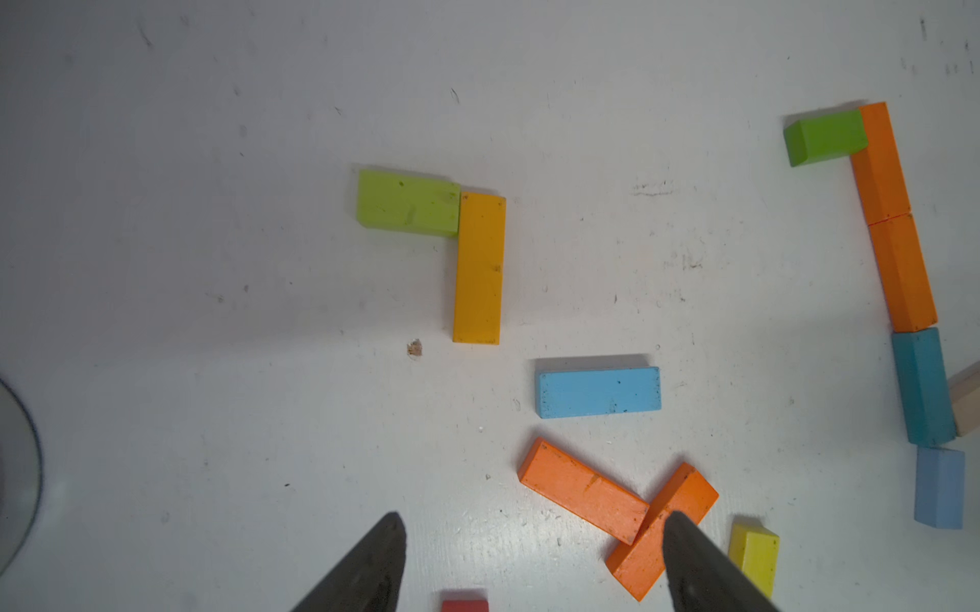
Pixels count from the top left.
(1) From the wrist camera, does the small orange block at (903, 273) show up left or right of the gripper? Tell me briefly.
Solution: It's right for the small orange block at (903, 273).
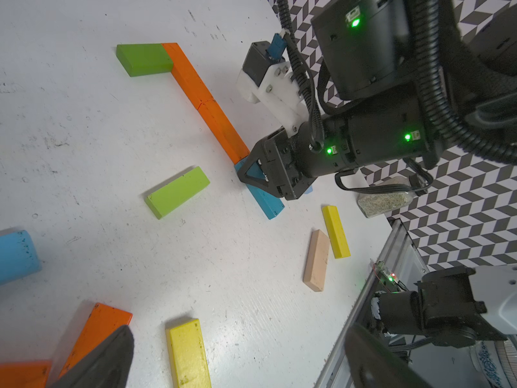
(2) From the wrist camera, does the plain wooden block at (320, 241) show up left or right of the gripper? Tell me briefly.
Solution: It's right for the plain wooden block at (320, 241).
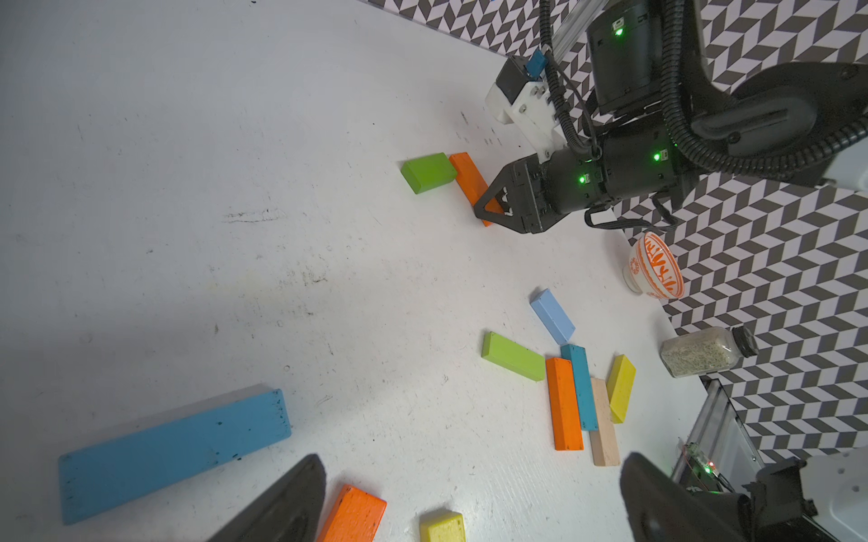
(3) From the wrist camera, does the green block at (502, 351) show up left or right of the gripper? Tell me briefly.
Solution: It's right for the green block at (502, 351).
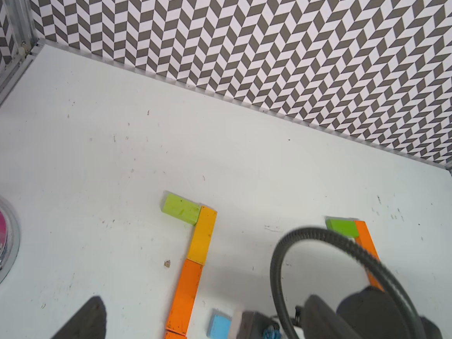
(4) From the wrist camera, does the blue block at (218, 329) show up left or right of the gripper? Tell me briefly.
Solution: It's right for the blue block at (218, 329).
